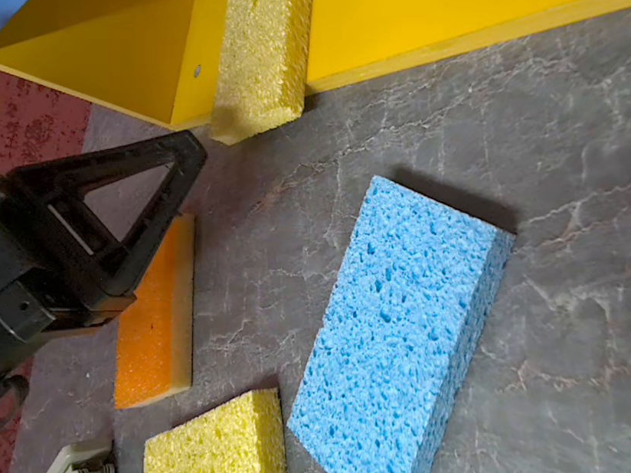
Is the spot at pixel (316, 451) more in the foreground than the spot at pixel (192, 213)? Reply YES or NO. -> YES
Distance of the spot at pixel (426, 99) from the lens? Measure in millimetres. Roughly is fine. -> 241 millimetres
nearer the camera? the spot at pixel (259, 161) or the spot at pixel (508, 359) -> The spot at pixel (508, 359)
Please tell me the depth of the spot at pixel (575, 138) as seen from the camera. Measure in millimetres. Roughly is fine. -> 177 millimetres
